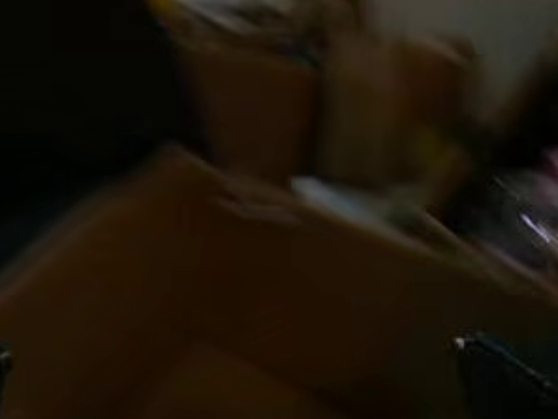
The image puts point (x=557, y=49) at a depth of 38.1 in.
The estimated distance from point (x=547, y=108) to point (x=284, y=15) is 13.7 in.
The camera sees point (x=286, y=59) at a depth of 40.7 in.
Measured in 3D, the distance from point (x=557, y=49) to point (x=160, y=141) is 25.9 in.
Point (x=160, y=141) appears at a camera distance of 18.2 in.
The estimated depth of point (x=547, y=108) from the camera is 36.3 in.
